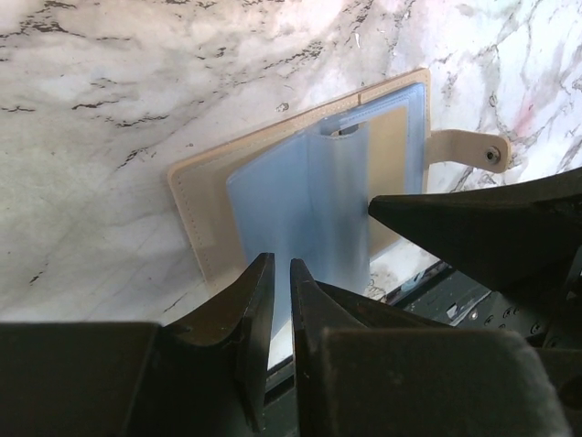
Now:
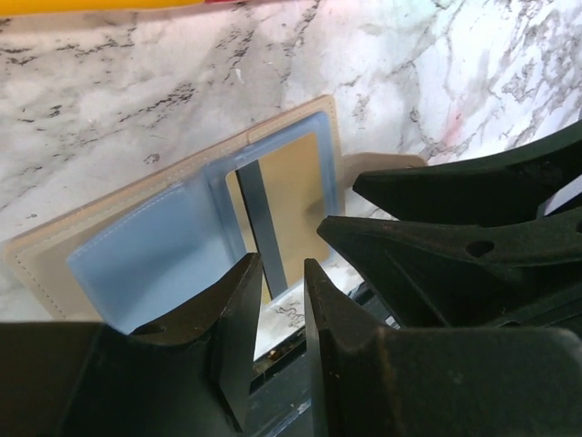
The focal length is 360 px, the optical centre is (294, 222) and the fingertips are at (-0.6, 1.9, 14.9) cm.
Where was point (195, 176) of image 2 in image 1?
[314, 127]
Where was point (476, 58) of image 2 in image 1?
[551, 49]
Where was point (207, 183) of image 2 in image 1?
[322, 136]
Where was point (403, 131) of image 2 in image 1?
[481, 114]
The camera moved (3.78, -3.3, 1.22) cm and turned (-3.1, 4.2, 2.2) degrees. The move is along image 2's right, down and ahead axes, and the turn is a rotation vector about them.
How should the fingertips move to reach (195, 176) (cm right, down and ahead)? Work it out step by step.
Same point in image 1: (314, 127)
Lens distortion: small
Without the rotation = (314, 127) rotated by (3.1, -4.2, -2.2) degrees = (284, 106)
Disparity in x = 284 - 195 = 89 px
Pixels from centre = 284 - 294 = -10 px
Depth = (focal length * move right - pixels from centre * move ahead) / disparity = (360 * 3.78 - (-10) * 1.22) / 89 = (1360.8 - (-12.2)) / 89 = 1373 / 89 = 15.4 cm
Right of the camera = (x - centre x) * depth / focal length = (195 - 294) * 15.4 / 360 = -4.2 cm
Down from the camera = (y - centre y) * depth / focal length = (176 - 222) * 15.4 / 360 = -2.0 cm
From the fingertips = (right, down, depth) - fingertips = (-4.2, -2.0, 15.4) - (-0.6, 1.9, 14.9) = (-3.6, -3.9, 0.5) cm
Would closing now pinch that exact spot? no
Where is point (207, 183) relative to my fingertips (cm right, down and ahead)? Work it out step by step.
Same point in image 1: (322, 136)
Lens distortion: small
Without the rotation = (322, 136) rotated by (3.1, -4.2, -2.2) degrees = (292, 115)
Disparity in x = 292 - 207 = 85 px
Pixels from centre = 292 - 294 = -2 px
Depth = (focal length * move right - pixels from centre * move ahead) / disparity = (360 * 3.78 - (-2) * 1.22) / 85 = (1360.8 - (-2.44)) / 85 = 1363.24 / 85 = 16.0 cm
Right of the camera = (x - centre x) * depth / focal length = (207 - 294) * 16.0 / 360 = -3.9 cm
Down from the camera = (y - centre y) * depth / focal length = (183 - 222) * 16.0 / 360 = -1.7 cm
From the fingertips = (right, down, depth) - fingertips = (-3.9, -1.7, 16.0) - (-0.6, 1.9, 14.9) = (-3.3, -3.6, 1.1) cm
Would closing now pinch that exact spot? no
